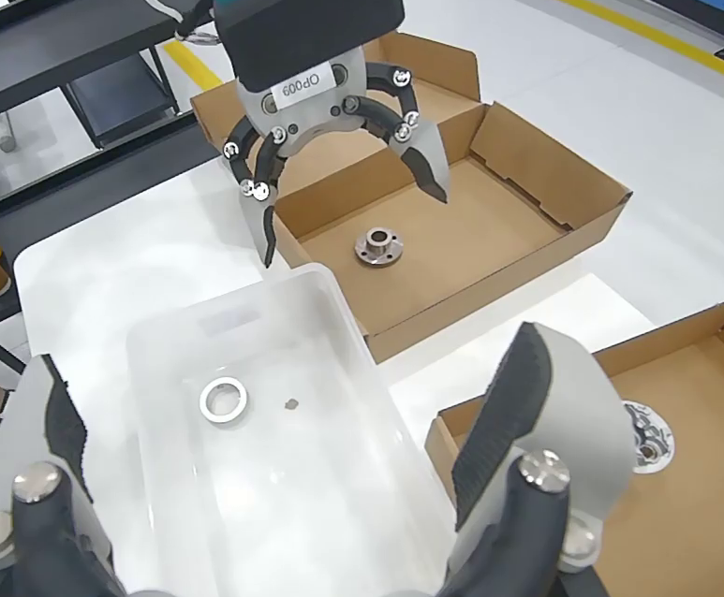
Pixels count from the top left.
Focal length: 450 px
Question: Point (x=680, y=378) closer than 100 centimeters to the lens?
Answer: yes

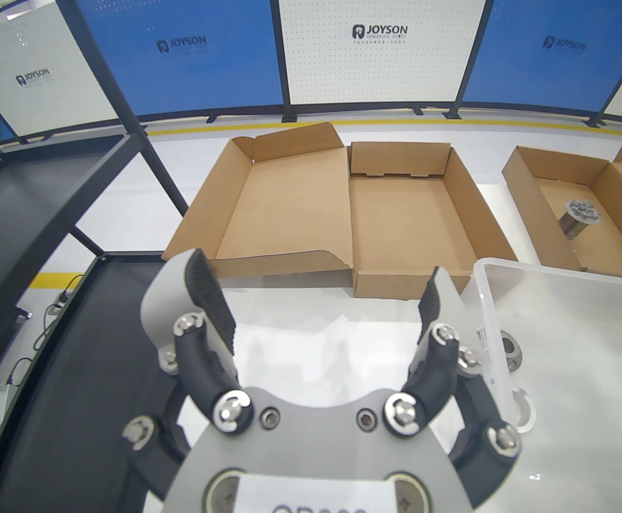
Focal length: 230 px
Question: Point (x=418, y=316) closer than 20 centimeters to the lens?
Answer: no

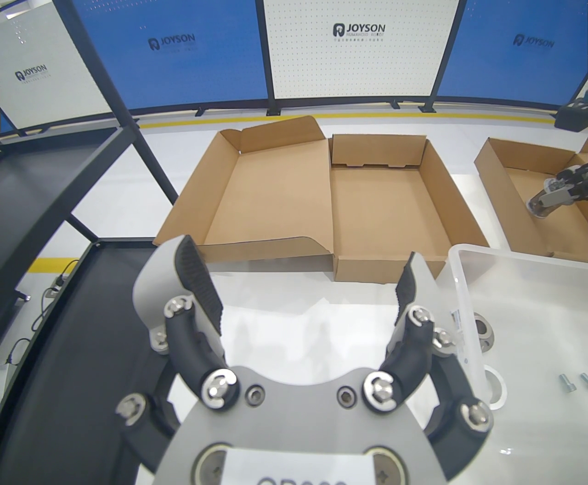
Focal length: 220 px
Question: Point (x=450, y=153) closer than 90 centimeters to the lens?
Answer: no

